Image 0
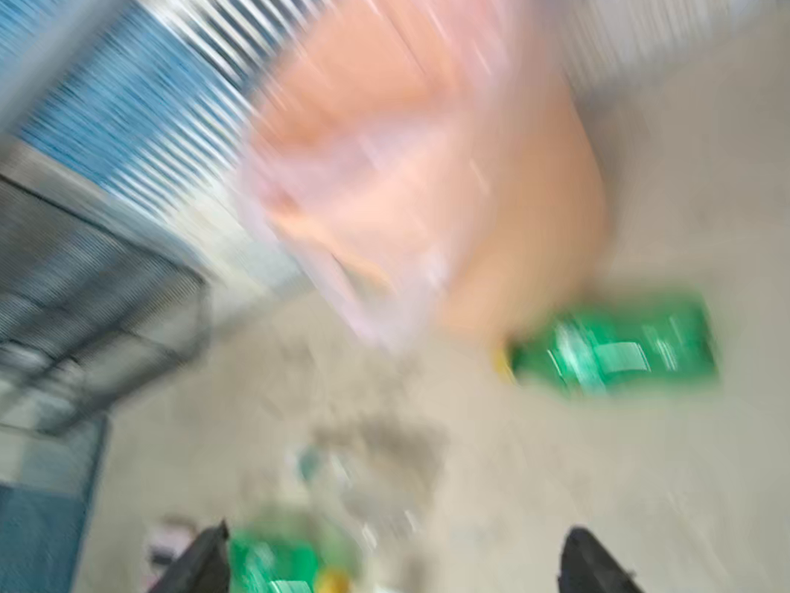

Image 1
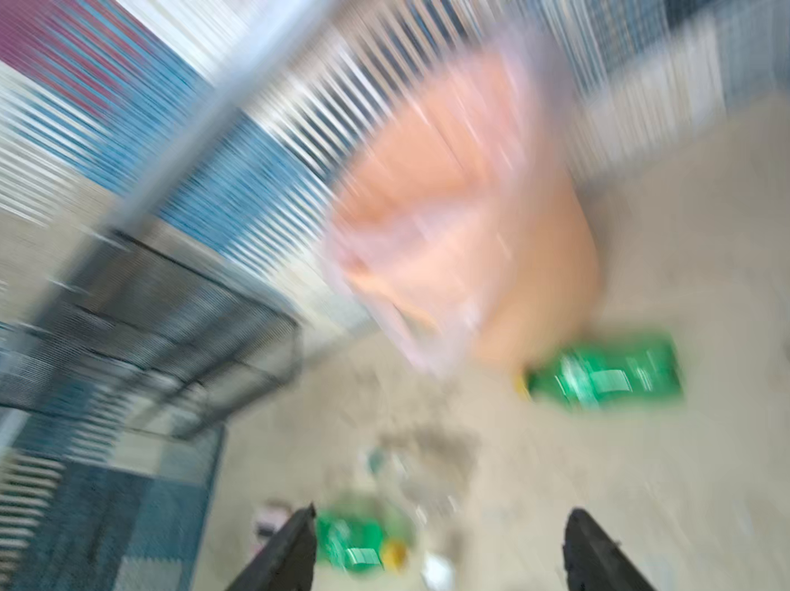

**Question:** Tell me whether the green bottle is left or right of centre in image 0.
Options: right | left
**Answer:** right

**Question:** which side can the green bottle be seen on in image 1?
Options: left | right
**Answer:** right

